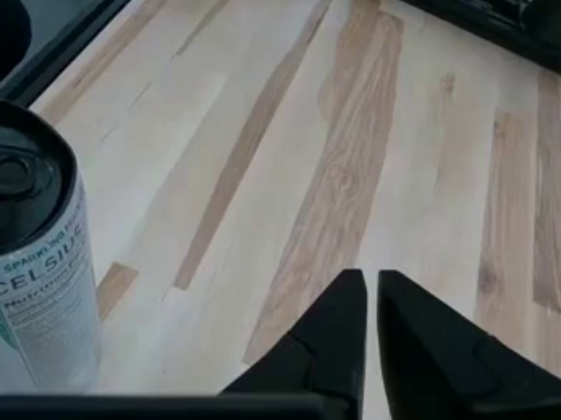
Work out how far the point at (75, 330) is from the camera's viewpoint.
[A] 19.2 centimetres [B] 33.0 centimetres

[A]

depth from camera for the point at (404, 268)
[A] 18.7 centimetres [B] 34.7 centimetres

[B]

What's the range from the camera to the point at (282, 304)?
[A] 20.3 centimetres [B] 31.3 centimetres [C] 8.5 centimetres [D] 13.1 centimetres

[B]

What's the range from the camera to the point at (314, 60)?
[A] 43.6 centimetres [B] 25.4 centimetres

[A]

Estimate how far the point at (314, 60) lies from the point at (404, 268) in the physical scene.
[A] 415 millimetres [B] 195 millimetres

[B]

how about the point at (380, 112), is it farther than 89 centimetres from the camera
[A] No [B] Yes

[A]

